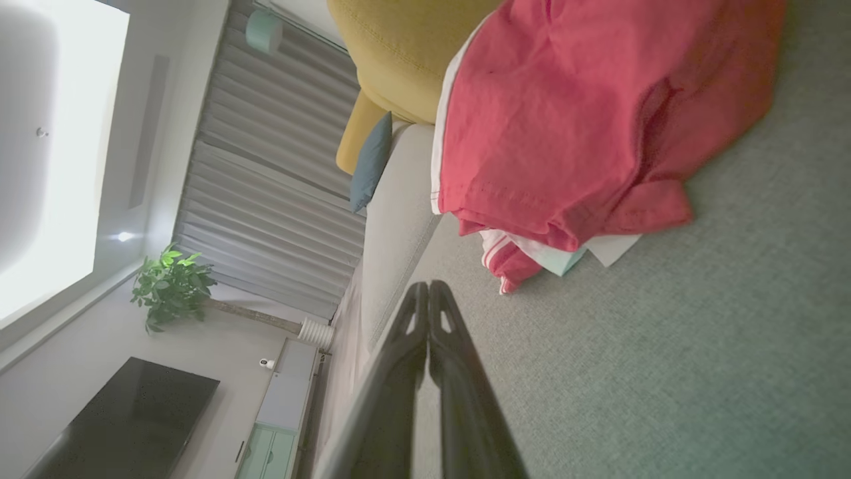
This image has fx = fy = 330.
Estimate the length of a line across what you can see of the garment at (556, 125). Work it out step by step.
Real size ≈ 17.6 cm
Opposite edges: (435, 125), (751, 125)
Size in pixels = 751 - 435 = 316 px
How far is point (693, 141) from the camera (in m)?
0.136
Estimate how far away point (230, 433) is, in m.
2.576
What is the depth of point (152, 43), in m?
2.676
